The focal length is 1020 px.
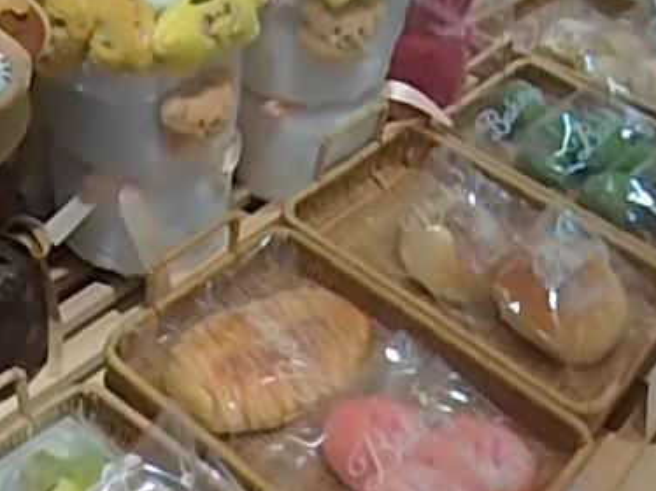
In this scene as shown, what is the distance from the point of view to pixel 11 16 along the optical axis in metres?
0.593

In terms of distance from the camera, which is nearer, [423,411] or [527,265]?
[423,411]

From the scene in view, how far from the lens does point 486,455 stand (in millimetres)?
685

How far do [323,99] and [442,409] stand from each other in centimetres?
28.4

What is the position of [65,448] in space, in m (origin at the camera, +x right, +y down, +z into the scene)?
(-0.175, 0.135, 0.676)

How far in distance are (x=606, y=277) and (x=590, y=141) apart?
8.20 inches

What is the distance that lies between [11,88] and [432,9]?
1.785ft

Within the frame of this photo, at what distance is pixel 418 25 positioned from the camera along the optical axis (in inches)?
40.54

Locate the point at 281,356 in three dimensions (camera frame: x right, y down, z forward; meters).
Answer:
(-0.033, 0.078, 0.721)

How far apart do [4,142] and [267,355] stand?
0.808 ft

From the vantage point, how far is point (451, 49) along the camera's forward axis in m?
1.066

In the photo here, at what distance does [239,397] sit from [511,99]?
1.577ft

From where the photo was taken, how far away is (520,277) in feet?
2.554

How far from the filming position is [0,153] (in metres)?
0.600

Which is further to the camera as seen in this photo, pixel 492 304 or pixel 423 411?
pixel 492 304

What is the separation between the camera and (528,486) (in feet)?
2.221

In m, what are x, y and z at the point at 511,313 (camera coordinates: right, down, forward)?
(0.137, 0.050, 0.779)

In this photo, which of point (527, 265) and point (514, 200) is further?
point (514, 200)

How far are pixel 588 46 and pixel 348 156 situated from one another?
1.220 ft

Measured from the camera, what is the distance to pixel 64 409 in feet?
2.247

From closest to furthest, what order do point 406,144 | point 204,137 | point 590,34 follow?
point 204,137 → point 406,144 → point 590,34

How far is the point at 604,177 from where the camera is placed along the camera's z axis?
962 mm

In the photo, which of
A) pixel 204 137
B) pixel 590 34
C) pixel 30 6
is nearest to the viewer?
pixel 30 6
